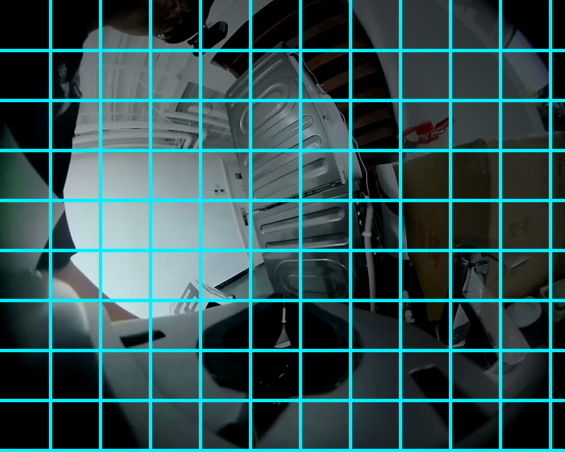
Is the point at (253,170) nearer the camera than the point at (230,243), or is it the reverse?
the point at (253,170)

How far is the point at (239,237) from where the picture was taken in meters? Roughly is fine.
2.2 metres

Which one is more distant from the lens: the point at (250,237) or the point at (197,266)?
the point at (250,237)

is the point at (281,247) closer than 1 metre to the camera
yes

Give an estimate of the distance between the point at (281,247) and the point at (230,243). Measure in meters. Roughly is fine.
1.7 metres

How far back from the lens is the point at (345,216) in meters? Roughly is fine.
0.4 metres

